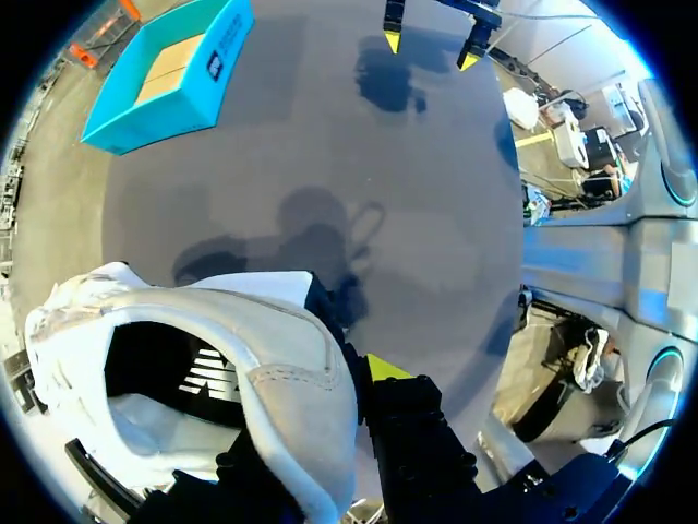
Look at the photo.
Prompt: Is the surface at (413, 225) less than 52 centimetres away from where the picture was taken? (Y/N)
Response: Y

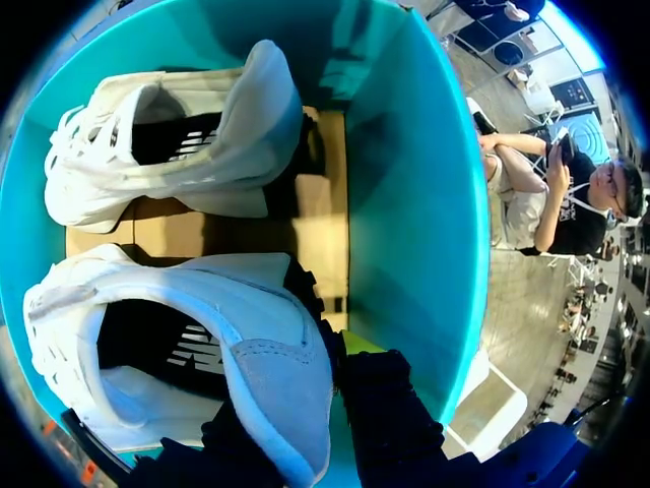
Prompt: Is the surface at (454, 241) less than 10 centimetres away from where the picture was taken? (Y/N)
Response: Y

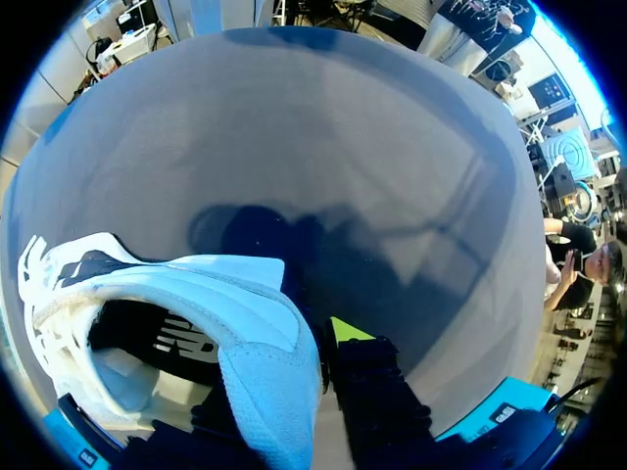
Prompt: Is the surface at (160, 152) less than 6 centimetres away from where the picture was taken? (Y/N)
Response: N

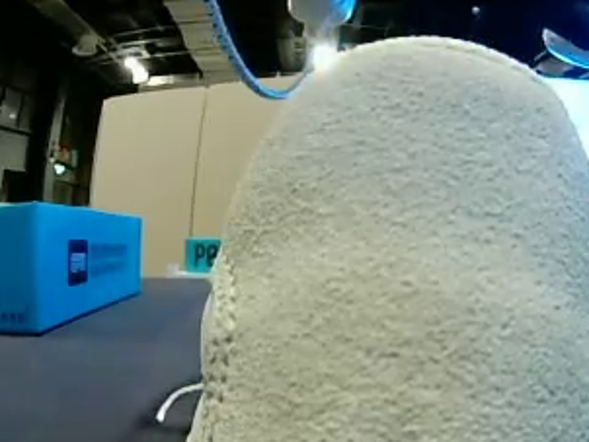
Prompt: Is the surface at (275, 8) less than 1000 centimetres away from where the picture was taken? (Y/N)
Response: Y

